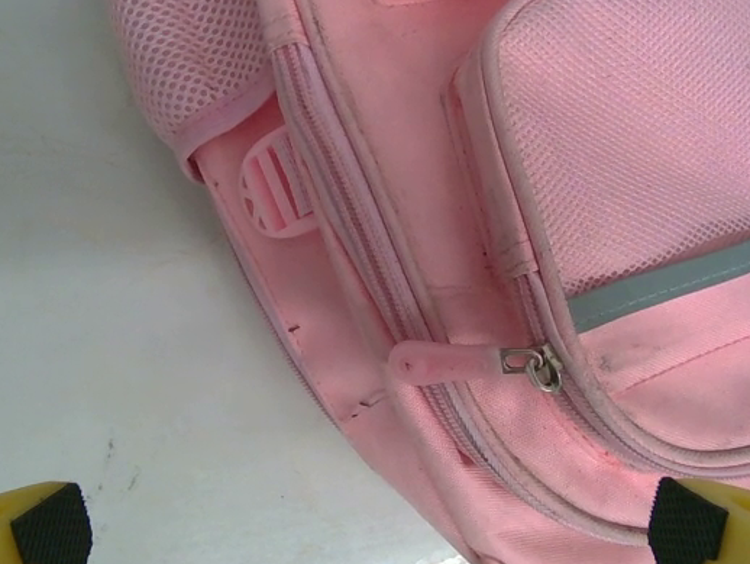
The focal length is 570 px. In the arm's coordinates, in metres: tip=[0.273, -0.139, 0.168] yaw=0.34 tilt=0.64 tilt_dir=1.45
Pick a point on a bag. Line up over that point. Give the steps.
Bag: at (649, 241)
Spot straight below the gripper: (254, 423)
Gap right in the image: about 0.095 m
Gap up in the image: about 0.056 m
Image right, in the arm's axes = (cos(yaw), sin(yaw)) = (cos(0.34), sin(0.34)) = (0.943, 0.333)
Image up, in the arm's axes = (-sin(yaw), cos(yaw)) = (-0.333, 0.943)
Move = gap right * image right + gap up * image up = 0.095 * (0.943, 0.333) + 0.056 * (-0.333, 0.943) = (0.071, 0.084) m
Goal = tip + move = (0.273, -0.139) + (0.071, 0.084) = (0.344, -0.055) m
Distance to move = sqrt(0.071^2 + 0.084^2) = 0.110 m
Lined up before moving (within 0.02 m)? 0.110 >= 0.02, so no
